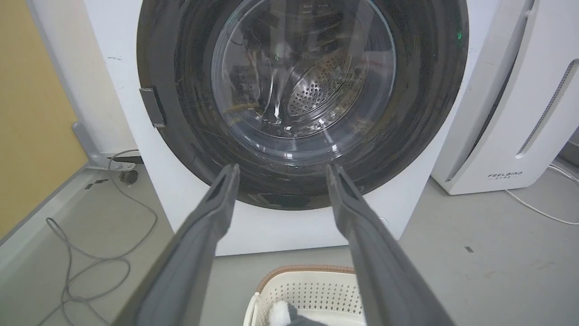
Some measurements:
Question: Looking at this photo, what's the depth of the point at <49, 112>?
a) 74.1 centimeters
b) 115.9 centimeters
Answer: a) 74.1 centimeters

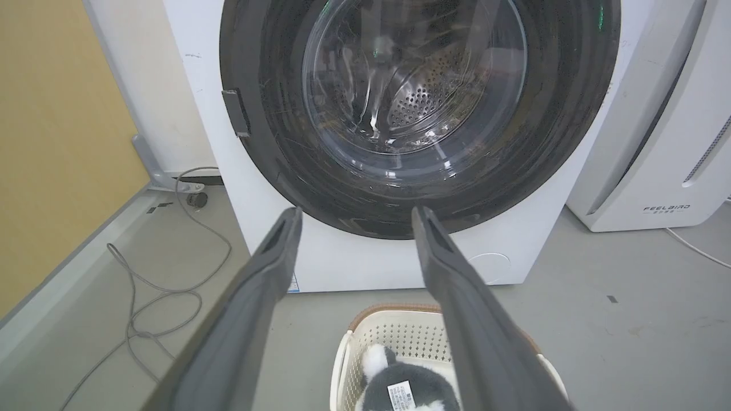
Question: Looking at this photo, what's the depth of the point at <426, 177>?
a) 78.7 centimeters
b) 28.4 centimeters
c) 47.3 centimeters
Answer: c) 47.3 centimeters

